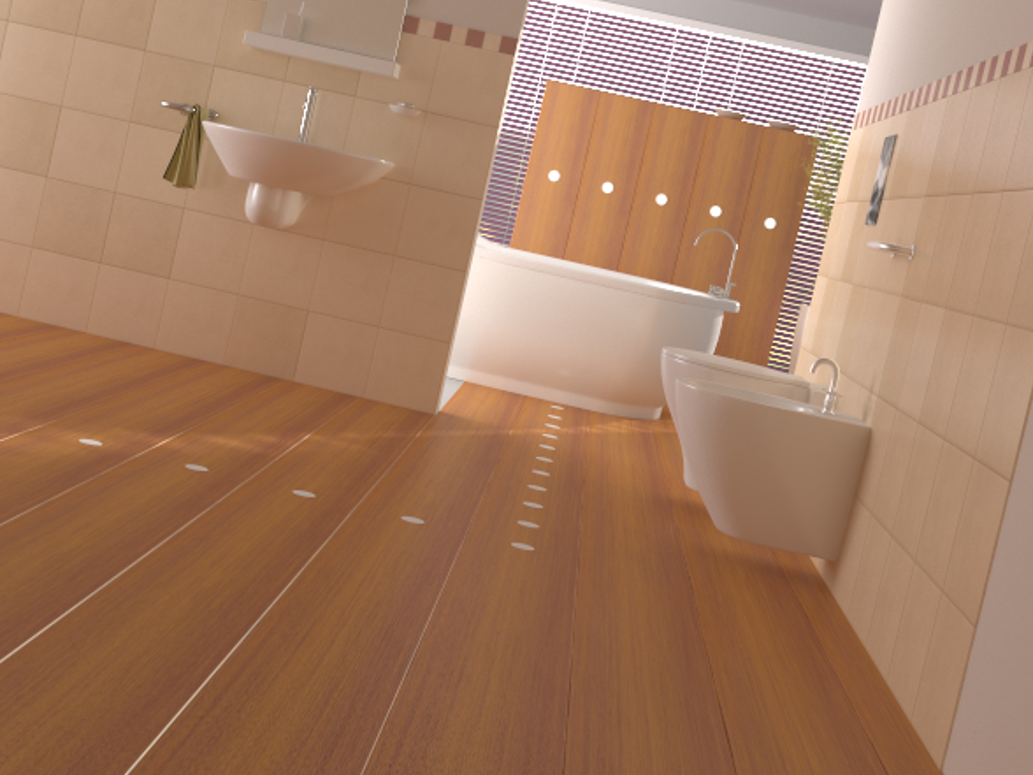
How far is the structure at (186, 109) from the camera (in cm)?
556.3
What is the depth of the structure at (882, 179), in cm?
475.5
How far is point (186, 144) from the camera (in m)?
5.52
